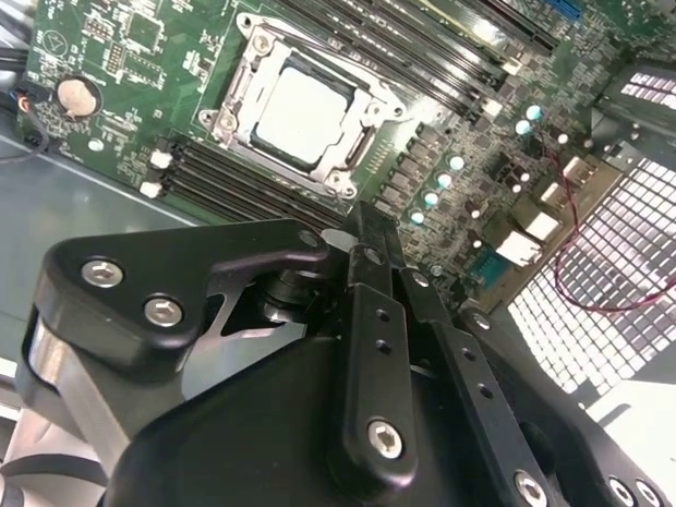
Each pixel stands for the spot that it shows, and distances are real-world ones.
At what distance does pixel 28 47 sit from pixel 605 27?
1.052 ft

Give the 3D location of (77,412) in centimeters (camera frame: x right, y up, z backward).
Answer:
(-4.4, -2.7, -7.3)

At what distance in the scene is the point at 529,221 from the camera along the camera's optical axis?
0.846 ft

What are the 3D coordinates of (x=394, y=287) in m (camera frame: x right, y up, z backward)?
(0.016, -0.010, -0.126)

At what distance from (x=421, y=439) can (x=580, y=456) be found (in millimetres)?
35

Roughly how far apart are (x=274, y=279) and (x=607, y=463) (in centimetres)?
8.2

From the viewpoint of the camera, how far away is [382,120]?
0.812 feet

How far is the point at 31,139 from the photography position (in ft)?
0.818

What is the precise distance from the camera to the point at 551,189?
0.845 ft

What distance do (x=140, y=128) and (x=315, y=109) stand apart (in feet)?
0.347

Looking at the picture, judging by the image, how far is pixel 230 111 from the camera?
0.244 m

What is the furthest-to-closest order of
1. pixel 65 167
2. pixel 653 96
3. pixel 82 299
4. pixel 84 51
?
pixel 65 167 > pixel 84 51 > pixel 653 96 > pixel 82 299

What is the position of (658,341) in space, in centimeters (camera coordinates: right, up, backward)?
(13.4, -3.7, -17.9)

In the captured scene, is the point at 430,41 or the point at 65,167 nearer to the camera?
the point at 430,41

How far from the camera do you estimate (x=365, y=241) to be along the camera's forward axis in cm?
13.8

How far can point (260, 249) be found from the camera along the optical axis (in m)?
0.102

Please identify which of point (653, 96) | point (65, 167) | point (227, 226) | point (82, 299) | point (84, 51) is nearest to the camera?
point (82, 299)

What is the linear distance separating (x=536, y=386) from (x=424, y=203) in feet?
0.619

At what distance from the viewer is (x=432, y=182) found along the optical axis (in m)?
0.271

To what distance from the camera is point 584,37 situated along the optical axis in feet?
0.756
